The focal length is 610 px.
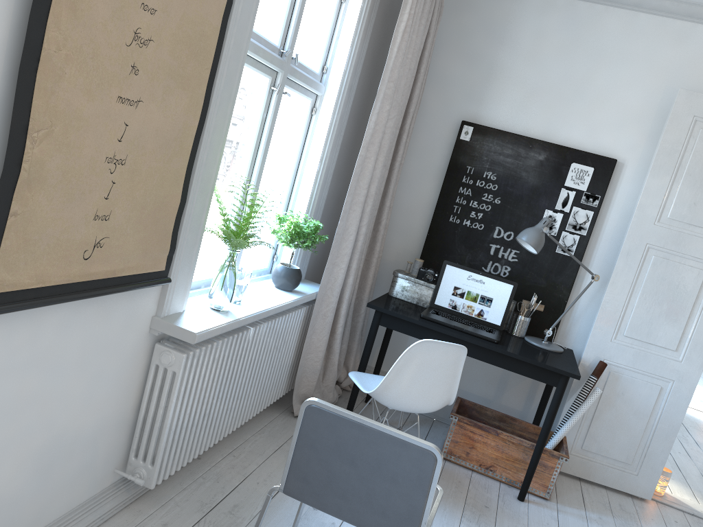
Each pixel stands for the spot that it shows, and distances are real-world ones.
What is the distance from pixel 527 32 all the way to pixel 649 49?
698mm

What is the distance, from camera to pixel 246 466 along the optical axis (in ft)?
9.23

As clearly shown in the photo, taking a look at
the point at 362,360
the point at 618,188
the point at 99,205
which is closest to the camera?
the point at 99,205

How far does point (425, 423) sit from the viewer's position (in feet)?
12.9

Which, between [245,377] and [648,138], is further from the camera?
[648,138]

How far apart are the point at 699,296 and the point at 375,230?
1.91 metres

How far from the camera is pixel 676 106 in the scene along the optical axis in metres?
3.36

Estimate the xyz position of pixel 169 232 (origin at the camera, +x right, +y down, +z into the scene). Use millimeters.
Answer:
(-603, -139, 2022)

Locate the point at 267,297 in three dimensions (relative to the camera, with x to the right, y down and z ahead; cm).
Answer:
(-40, 11, 287)

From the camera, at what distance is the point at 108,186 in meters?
1.66

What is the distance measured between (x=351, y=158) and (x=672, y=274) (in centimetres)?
198

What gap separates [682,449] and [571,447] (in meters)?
1.87

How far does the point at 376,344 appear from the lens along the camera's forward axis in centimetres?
416

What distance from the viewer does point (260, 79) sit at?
2.61 m

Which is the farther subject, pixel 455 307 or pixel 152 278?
pixel 455 307

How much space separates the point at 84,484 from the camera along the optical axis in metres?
2.09

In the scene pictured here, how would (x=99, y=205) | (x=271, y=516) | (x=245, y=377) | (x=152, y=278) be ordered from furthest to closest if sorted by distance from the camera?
(x=245, y=377) > (x=271, y=516) > (x=152, y=278) > (x=99, y=205)

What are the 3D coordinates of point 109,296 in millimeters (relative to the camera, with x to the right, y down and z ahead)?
(-749, 68, 1884)

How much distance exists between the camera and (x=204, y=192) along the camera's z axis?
2182 mm

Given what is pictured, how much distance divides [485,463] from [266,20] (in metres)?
2.54

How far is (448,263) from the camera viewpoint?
3587 millimetres

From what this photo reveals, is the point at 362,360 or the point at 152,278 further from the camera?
the point at 362,360

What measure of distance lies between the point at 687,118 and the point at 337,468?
287cm
